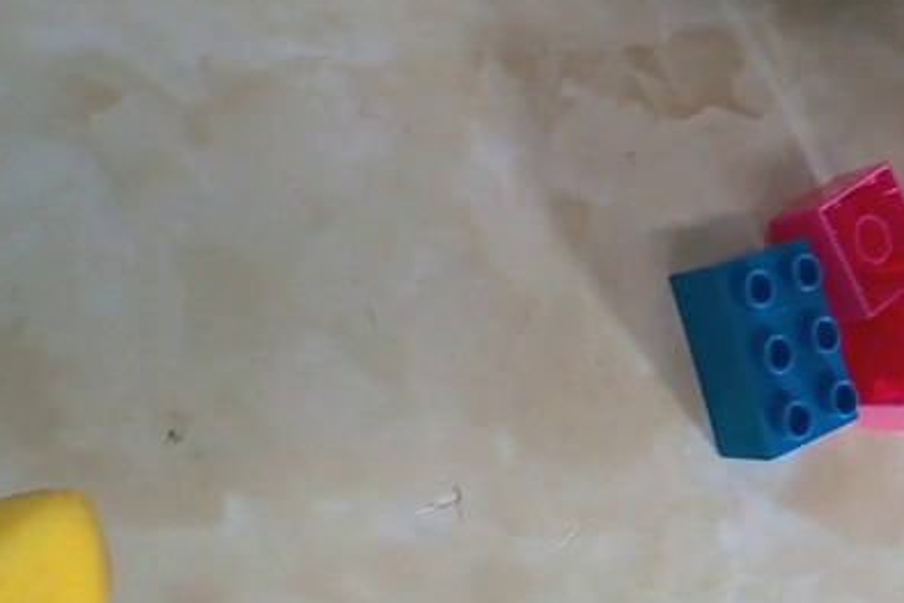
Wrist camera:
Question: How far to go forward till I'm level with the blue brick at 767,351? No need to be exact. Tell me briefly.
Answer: Still 106 millimetres.

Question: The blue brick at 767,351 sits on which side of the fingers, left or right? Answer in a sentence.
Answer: Pretty sure it's right.

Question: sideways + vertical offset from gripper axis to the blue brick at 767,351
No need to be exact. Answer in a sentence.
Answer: Move the gripper 50 millimetres to the right and 49 millimetres down.

